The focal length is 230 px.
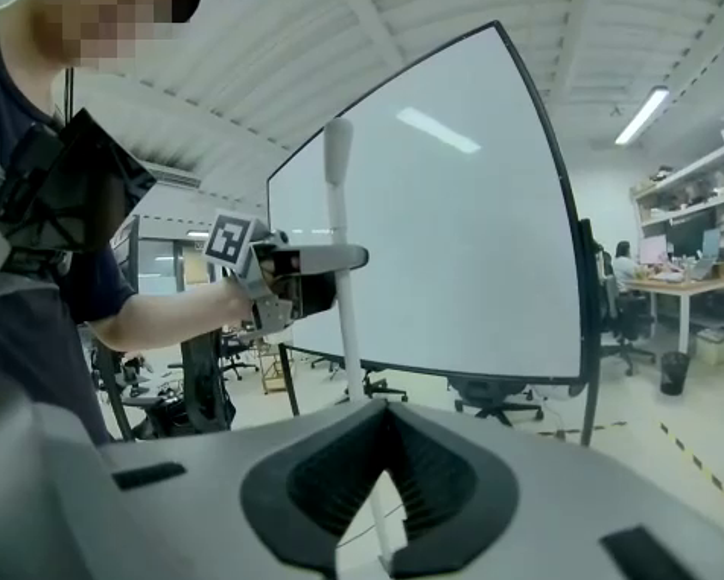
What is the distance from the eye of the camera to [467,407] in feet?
5.18

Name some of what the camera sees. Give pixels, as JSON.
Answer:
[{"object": "pole", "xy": [344, 230]}]

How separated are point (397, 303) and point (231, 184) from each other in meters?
3.84

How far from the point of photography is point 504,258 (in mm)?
426

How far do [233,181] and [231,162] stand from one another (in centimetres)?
59.6

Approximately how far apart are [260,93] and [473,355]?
2568 mm

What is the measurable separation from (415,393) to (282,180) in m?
2.04

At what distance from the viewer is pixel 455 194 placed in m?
0.48

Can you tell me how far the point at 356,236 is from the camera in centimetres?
71.8

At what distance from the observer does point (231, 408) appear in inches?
50.53

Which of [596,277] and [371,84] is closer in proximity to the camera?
[596,277]

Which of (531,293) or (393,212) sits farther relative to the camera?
(393,212)

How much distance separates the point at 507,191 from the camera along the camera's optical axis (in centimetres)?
40.1

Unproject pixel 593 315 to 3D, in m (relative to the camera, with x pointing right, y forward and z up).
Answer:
(0.432, 0.307, -0.054)

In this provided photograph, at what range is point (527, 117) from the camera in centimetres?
33.9

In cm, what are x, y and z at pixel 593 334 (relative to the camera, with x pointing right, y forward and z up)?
(43.6, 30.7, -9.0)

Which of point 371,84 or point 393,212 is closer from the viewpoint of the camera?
point 393,212

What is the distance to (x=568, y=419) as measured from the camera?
1071 millimetres
